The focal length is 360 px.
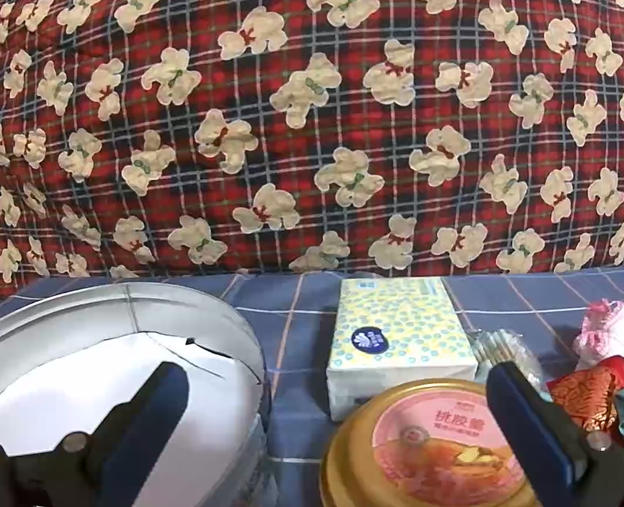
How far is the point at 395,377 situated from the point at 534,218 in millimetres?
355

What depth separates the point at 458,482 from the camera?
4.52 inches

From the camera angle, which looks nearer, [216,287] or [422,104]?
[422,104]

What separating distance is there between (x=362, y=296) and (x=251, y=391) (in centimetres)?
11.2

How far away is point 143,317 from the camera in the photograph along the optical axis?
0.302 meters

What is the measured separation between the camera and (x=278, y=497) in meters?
0.165

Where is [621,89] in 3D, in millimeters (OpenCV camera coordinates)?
(441, -244, 331)

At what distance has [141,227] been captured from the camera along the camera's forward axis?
0.431 meters

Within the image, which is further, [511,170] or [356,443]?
[511,170]

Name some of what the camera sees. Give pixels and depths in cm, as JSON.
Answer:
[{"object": "gold lid", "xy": [435, 477], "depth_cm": 11.9}, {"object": "tissue pack", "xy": [399, 337], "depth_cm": 22.3}, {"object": "round tin", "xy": [83, 390], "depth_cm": 23.7}]

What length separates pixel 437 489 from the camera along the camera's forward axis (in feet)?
0.372

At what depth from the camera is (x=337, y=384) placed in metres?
0.209

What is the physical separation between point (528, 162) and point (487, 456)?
0.397 metres

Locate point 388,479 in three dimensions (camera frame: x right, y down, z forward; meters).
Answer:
(0.030, 0.092, 0.122)

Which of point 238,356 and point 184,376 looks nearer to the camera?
point 184,376

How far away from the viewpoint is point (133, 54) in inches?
13.53

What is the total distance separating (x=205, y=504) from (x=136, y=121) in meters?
0.405

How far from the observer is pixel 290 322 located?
34.8cm
